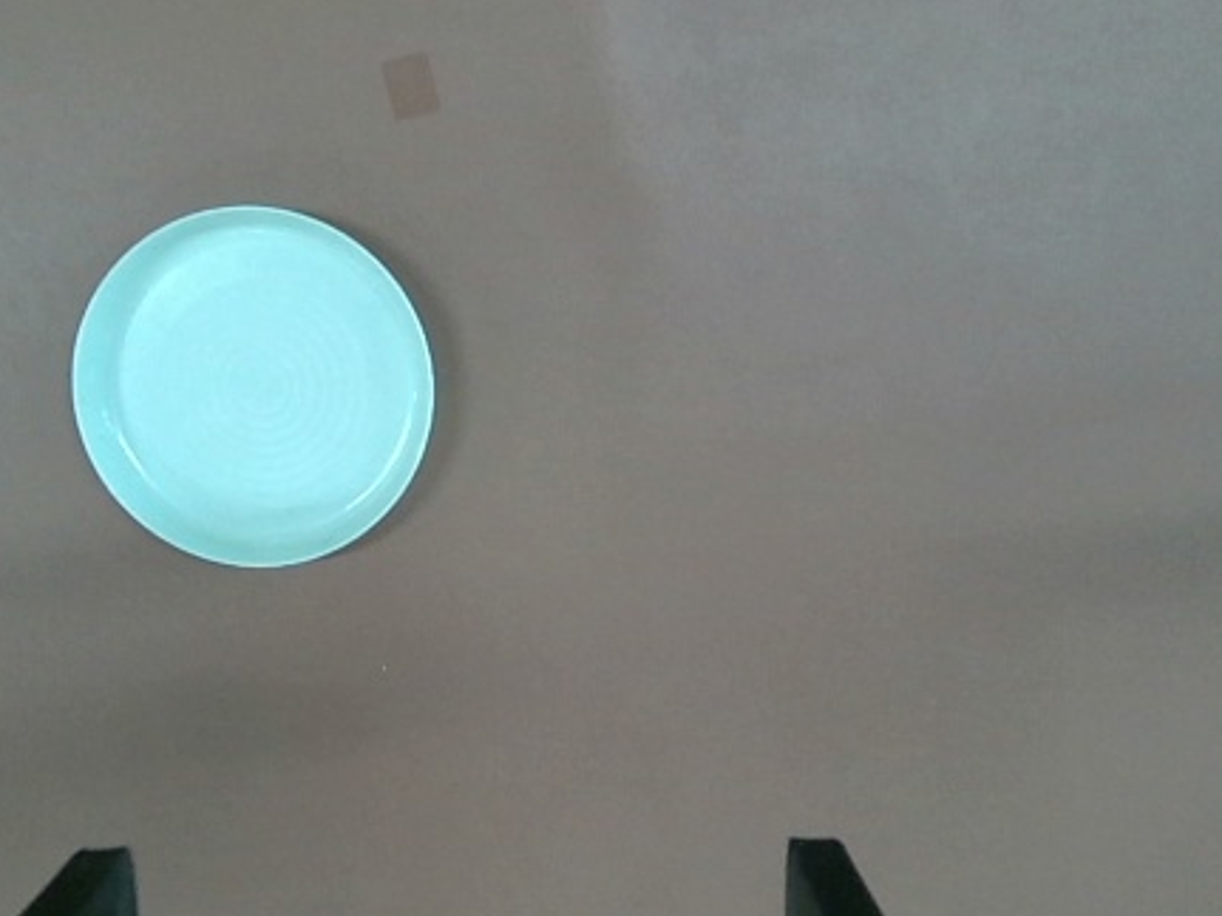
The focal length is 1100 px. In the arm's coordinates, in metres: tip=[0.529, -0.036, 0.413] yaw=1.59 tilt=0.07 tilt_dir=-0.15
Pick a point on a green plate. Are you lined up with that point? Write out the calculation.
Green plate: at (253, 384)
Going straight down, the gripper lands at: (526, 442)
Gap right in the image: about -0.141 m
Gap up in the image: about 0.034 m
Image right, in the arm's axes = (cos(yaw), sin(yaw)) = (cos(1.59), sin(1.59)) = (-0.019, 1.000)
Image up, in the arm's axes = (-sin(yaw), cos(yaw)) = (-1.000, -0.019)
Move = gap right * image right + gap up * image up = -0.141 * (-0.019, 1.000) + 0.034 * (-1.000, -0.019) = (-0.031, -0.142) m
Target = tip + move = (0.529, -0.036) + (-0.031, -0.142) = (0.498, -0.178) m
Length of the move = sqrt((-0.031)^2 + (-0.142)^2) = 0.145 m
Lined up (within 0.02 m)? 0.145 >= 0.02, so no
